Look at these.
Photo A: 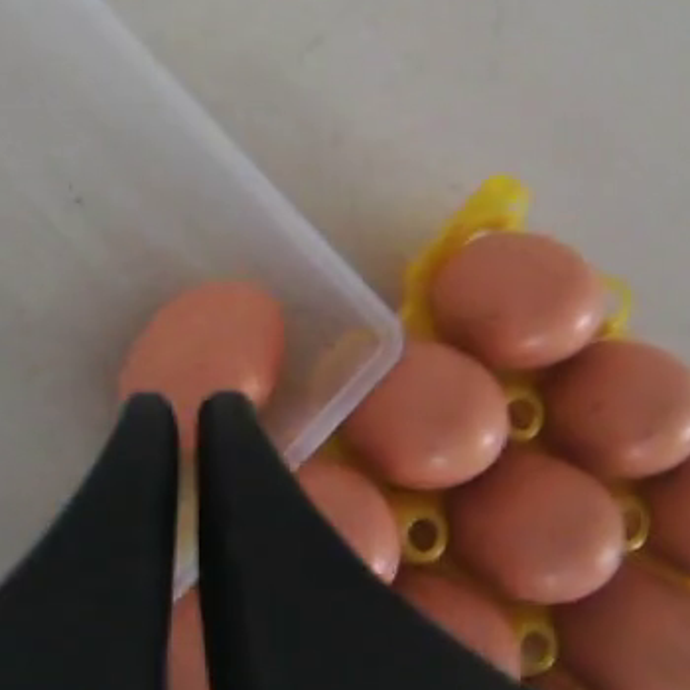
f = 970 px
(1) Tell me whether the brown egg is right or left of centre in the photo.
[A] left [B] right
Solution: [B] right
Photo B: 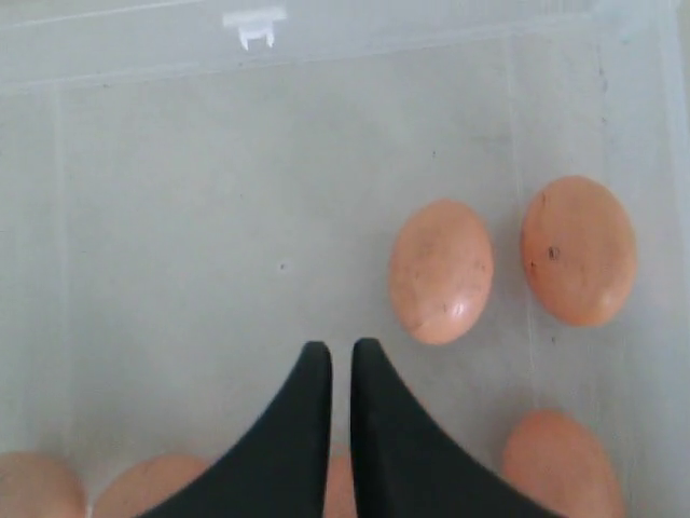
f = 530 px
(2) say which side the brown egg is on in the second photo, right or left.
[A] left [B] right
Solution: [B] right
